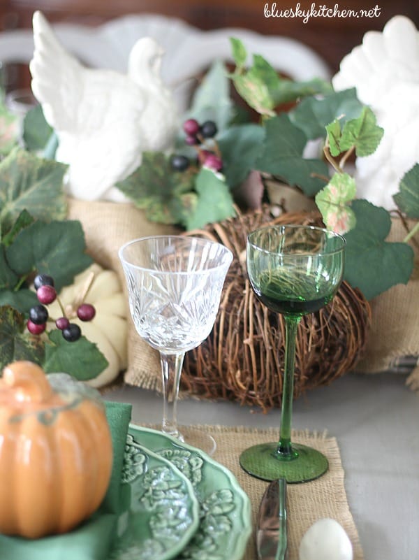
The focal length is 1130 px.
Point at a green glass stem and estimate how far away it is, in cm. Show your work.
Pixel: (288, 388)
Opposite edges: (285, 458), (292, 315)
Span in the image = √((292 − 285)² + (458 − 315)²) = 143 px
Physical span ≈ 10.1 cm
Distance from the camera = focal length × physical span ÷ span in the image = 1130 × 10.1 ÷ 143 = 79.8 cm
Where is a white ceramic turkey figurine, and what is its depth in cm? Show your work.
Pixel: (102, 112)
Opposite edges: (38, 11), (134, 169)
Span in the image = √((134 − 38)² + (169 − 11)²) = 185 px
Physical span ≈ 15.8 cm
Distance from the camera = focal length × physical span ÷ span in the image = 1130 × 15.8 ÷ 185 = 96.5 cm
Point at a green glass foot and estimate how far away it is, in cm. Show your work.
Pixel: (285, 466)
Opposite edges: (239, 460), (328, 465)
Span in the image = √((328 − 239)² + (465 − 460)²) = 89 px
Physical span ≈ 6.4 cm
Distance from the camera = focal length × physical span ÷ span in the image = 1130 × 6.4 ÷ 89 = 81.3 cm
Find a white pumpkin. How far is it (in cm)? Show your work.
Pixel: (103, 319)
Opposite edges: (84, 270), (115, 377)
Span in the image = √((115 − 84)² + (377 − 270)²) = 111 px
Physical span ≈ 8.9 cm
Distance from the camera = focal length × physical span ÷ span in the image = 1130 × 8.9 ÷ 111 = 90.6 cm
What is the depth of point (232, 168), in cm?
100.4
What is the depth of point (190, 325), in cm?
79.5
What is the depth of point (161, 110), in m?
0.984
